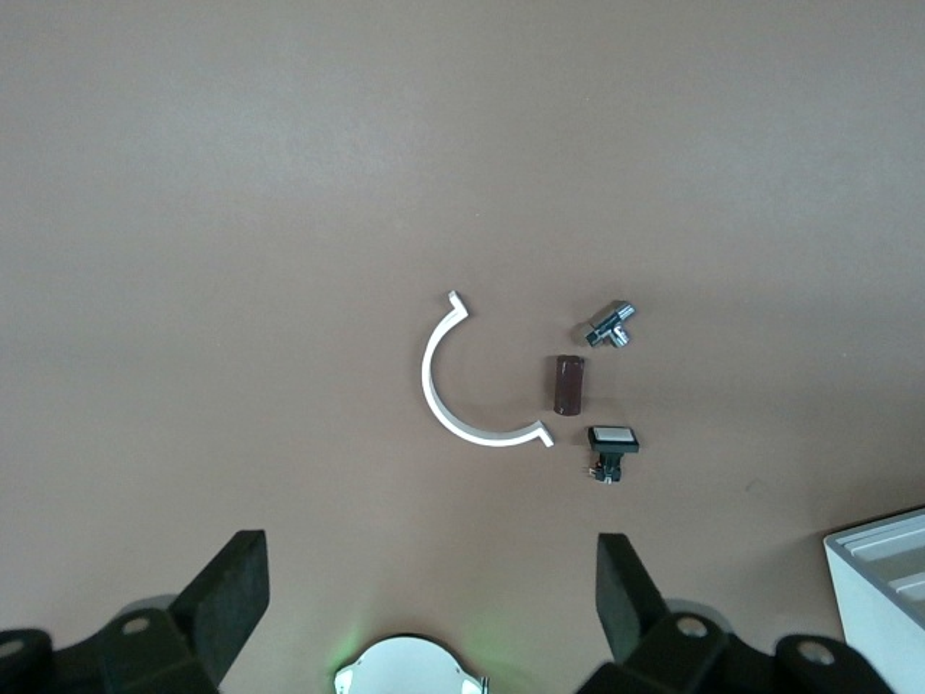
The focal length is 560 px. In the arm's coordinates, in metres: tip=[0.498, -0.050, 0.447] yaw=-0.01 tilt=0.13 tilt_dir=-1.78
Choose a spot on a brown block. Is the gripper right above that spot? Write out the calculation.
Brown block: at (567, 382)
Going straight down, the gripper lands at: (468, 322)
Gap right in the image ≈ 0.105 m
Gap up in the image ≈ -0.063 m
Image right, in the arm's axes = (cos(yaw), sin(yaw)) = (cos(-0.01), sin(-0.01)) = (1.000, -0.010)
Image up, in the arm's axes = (-sin(yaw), cos(yaw)) = (0.010, 1.000)
Move = gap right × image right + gap up × image up = 0.105 × (1.000, -0.010) + (-0.063) × (0.010, 1.000) = (0.104, -0.064) m
New position = tip + move = (0.498, -0.050) + (0.104, -0.064) = (0.602, -0.114) m
Distance to move = √(0.104² + (-0.064)²) = 0.122 m
Lined up (within 0.02 m)? 0.122 ≥ 0.02, so no
